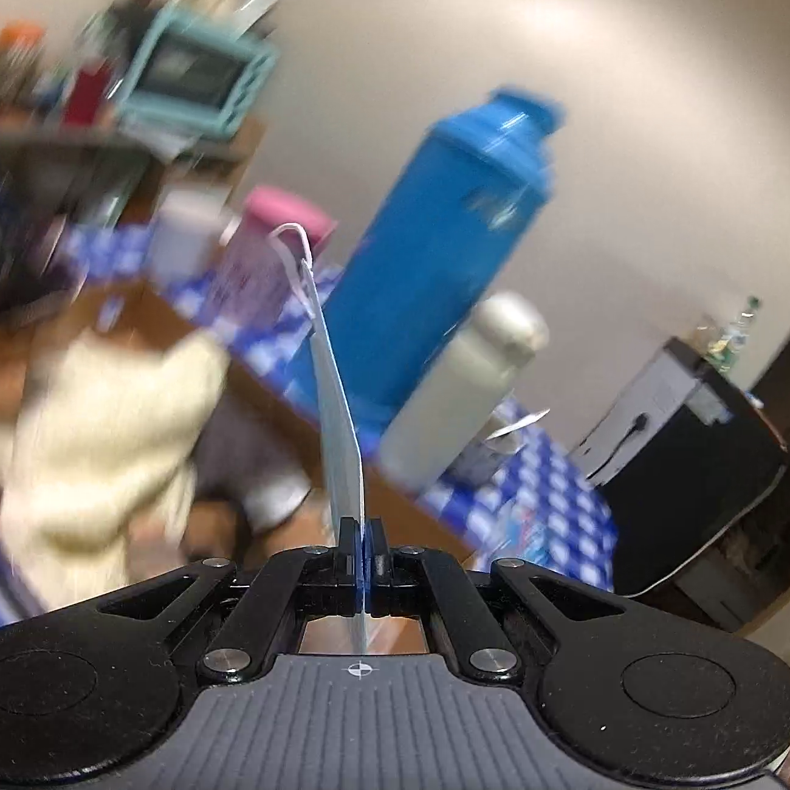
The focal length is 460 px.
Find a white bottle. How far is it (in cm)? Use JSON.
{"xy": [504, 330], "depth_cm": 33.1}
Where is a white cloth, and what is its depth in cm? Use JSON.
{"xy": [109, 423], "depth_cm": 20.7}
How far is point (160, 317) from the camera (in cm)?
33.6
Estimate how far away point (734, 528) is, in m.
2.182
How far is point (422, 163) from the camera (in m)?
0.333
